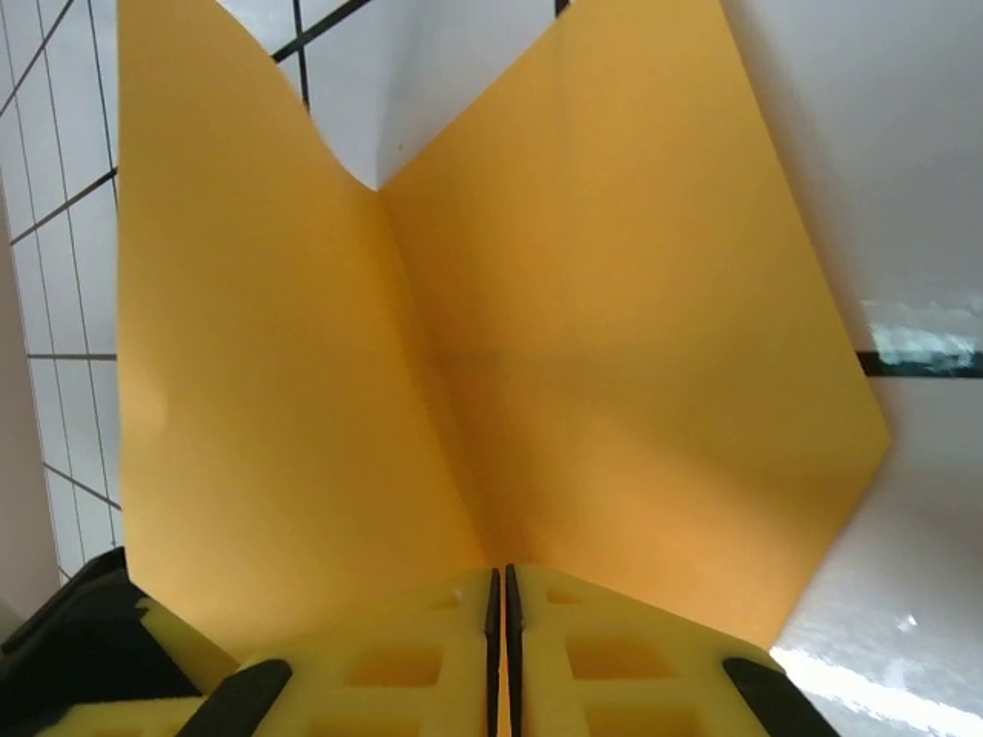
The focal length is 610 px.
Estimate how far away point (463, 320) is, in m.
0.154
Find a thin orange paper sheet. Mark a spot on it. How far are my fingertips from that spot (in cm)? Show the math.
Where the fingertips would meet: at (504, 598), depth ≈ 9.3 cm
Thin orange paper sheet: at (561, 352), depth ≈ 13.4 cm
Forward = object depth - fingertip depth = 13.4 - 9.3 = 4.1 cm
Right of the fingertips ≈ 1.3 cm
Down from the fingertips ≈ -3.9 cm
Straight-line distance = sqrt(forward^2 + right^2 + down^2) = sqrt(4.1^2 + 1.3^2 + (-3.9)^2) = 5.8 cm
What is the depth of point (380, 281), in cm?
15.0
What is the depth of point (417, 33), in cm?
15.3
